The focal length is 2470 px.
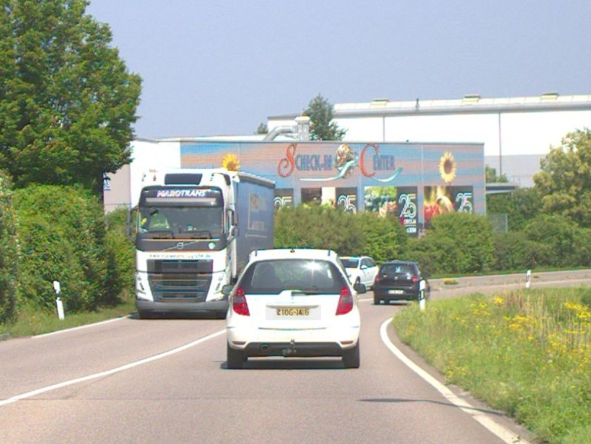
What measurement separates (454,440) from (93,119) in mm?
52032

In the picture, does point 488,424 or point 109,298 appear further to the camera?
point 109,298

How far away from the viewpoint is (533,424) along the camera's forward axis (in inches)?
825

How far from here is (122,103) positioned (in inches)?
2684

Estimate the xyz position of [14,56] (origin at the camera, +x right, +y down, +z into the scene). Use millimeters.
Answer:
(-7595, -4444, 66590)

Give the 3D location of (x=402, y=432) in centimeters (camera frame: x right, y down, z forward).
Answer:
(88, 171, 2028)

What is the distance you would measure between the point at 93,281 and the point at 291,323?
31.9 meters

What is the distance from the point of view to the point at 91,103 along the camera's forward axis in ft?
223

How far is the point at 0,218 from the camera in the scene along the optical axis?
5006 centimetres

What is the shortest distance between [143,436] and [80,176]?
4738 cm

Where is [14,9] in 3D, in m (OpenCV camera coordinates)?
(-7.71, -5.79, 67.42)

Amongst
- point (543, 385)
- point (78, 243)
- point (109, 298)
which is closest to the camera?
point (543, 385)

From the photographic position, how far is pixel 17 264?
50.2 meters

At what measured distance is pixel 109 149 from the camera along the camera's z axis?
6716 centimetres

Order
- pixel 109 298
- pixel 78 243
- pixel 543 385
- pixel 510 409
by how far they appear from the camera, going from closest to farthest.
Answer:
1. pixel 510 409
2. pixel 543 385
3. pixel 78 243
4. pixel 109 298

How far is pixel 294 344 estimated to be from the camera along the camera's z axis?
3142 cm

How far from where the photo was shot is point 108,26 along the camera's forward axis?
6829 cm

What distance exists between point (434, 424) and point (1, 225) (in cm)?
2937

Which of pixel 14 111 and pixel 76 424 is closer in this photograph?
pixel 76 424

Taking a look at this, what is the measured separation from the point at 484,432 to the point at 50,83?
48.1m

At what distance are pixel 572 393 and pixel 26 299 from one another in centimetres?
3021

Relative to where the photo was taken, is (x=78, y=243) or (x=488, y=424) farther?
(x=78, y=243)

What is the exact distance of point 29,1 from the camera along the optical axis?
69.7m
